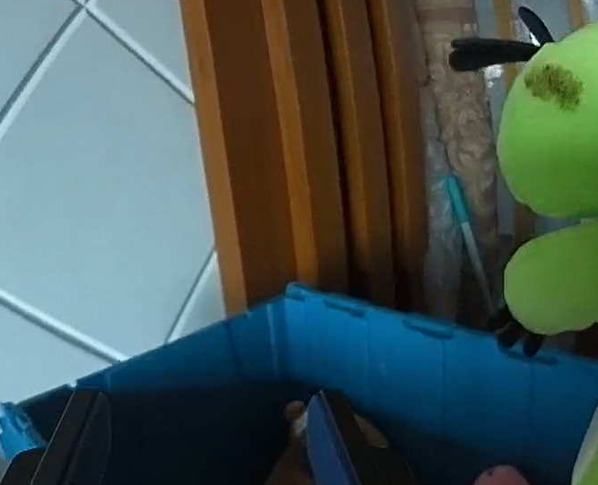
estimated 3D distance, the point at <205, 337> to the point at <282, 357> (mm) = 129
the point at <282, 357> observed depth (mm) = 725
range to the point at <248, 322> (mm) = 687
